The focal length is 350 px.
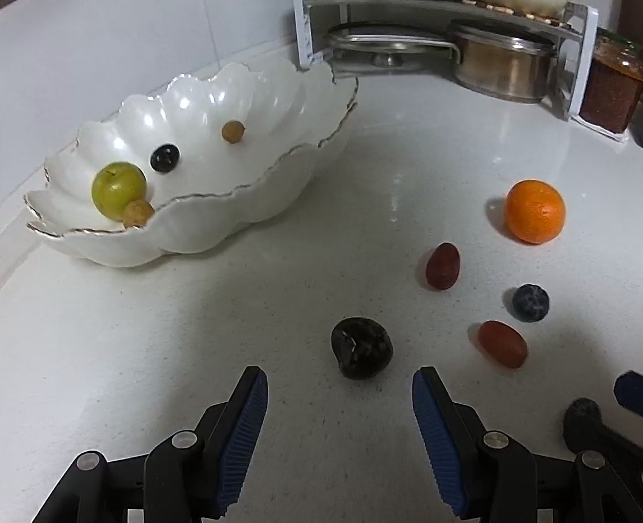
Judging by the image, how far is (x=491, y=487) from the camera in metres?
0.057

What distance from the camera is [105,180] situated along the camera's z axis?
0.226 meters

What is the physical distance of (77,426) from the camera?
0.147 meters

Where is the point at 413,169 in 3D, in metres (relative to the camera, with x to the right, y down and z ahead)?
(0.076, -0.077, 0.275)

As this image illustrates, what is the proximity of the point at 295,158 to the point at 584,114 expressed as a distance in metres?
0.447

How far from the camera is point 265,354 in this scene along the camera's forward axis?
0.173 metres

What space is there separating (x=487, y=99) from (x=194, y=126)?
371 millimetres

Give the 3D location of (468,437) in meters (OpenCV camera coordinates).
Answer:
(0.037, 0.044, 0.073)

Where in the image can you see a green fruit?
(118, 188)

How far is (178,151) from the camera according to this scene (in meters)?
0.297

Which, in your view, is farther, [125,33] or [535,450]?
[125,33]

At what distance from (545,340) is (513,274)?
0.160 ft

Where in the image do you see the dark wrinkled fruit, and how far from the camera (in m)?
(362, 348), 0.147 m

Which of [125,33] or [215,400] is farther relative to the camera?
[125,33]

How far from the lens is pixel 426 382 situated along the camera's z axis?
0.102 meters

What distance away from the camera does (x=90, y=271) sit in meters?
0.234

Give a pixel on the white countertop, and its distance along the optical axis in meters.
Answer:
[119, 354], 0.179 meters

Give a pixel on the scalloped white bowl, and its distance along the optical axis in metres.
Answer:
[254, 208], 0.192 metres

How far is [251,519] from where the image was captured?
116mm

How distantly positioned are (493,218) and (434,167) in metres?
0.075

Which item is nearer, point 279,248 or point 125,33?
point 279,248
